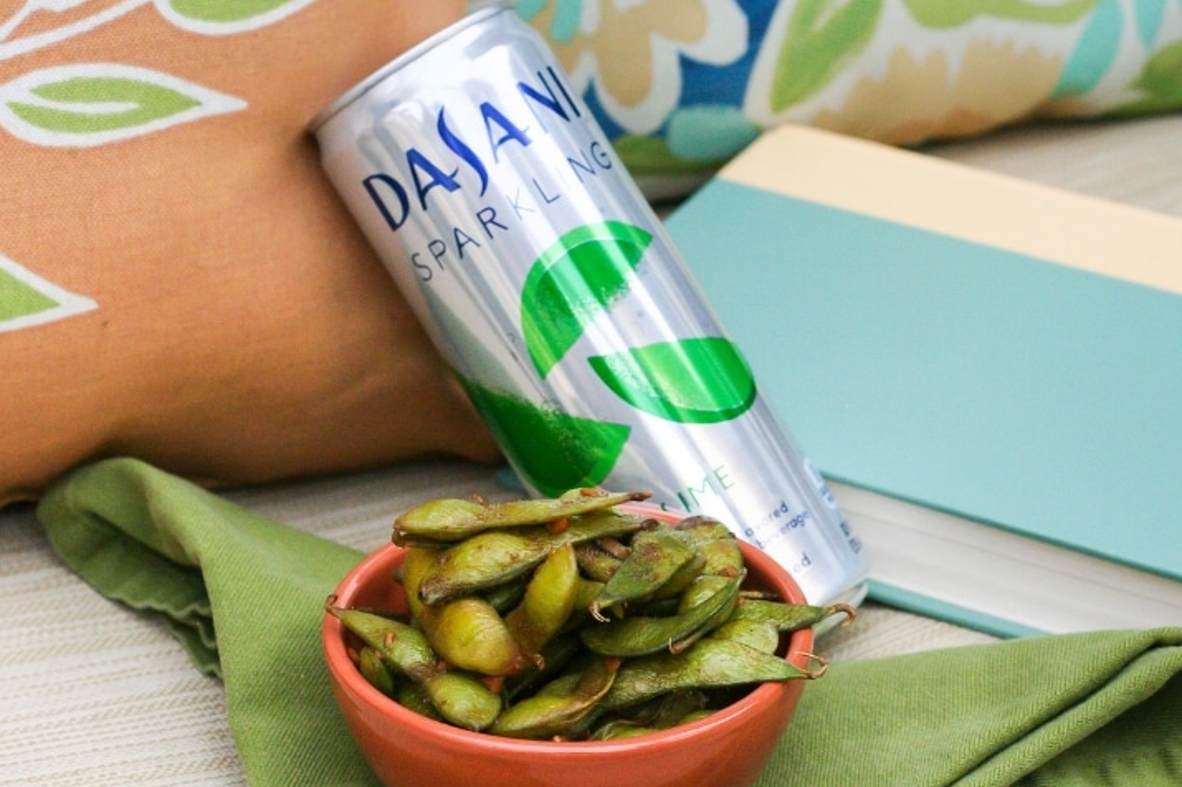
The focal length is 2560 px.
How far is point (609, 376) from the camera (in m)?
0.613
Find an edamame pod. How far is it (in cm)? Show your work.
Position in the image: (498, 516)
Edges: (395, 529), (647, 493)
Apparent size = sqrt((647 - 395)^2 + (529 - 493)^2) = 255 px
True size ≈ 5.2 cm
Distance = focal length * true size / apparent size = 2560 * 5.2 / 255 = 52.2 cm
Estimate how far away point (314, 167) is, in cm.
64.8
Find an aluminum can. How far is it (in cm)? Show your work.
Position in the image: (569, 293)
Edges: (381, 70), (822, 600)
Apparent size = sqrt((822 - 381)^2 + (600 - 70)^2) = 689 px
True size ≈ 16.6 cm
Distance = focal length * true size / apparent size = 2560 * 16.6 / 689 = 61.7 cm
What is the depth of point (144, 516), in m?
0.628
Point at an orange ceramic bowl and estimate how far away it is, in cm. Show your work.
Position in the image: (549, 774)
Edges: (357, 741), (757, 774)
Apparent size = sqrt((757 - 357)^2 + (774 - 741)^2) = 401 px
True size ≈ 8.2 cm
Distance = focal length * true size / apparent size = 2560 * 8.2 / 401 = 52.3 cm
